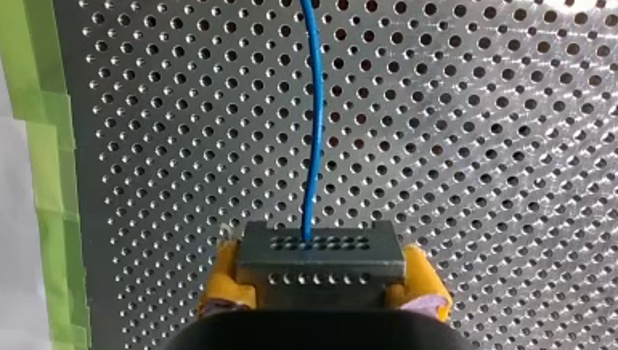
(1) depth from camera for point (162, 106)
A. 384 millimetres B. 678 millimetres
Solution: A
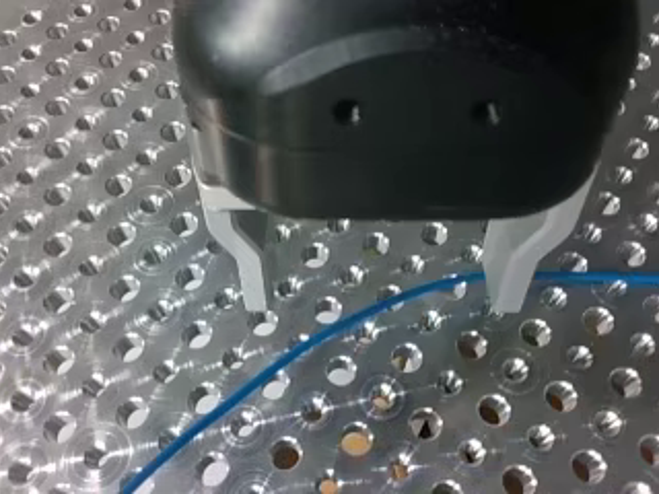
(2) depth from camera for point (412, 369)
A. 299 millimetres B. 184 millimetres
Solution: B
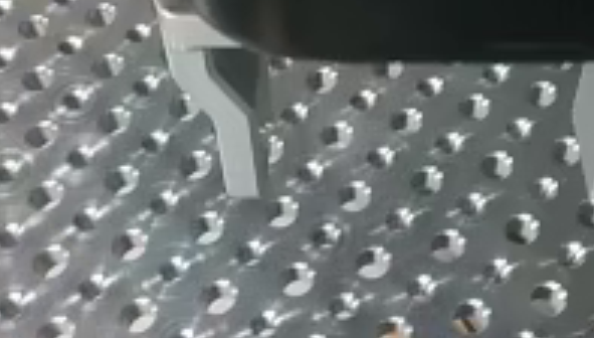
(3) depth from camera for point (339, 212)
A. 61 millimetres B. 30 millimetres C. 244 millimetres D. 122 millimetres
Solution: C
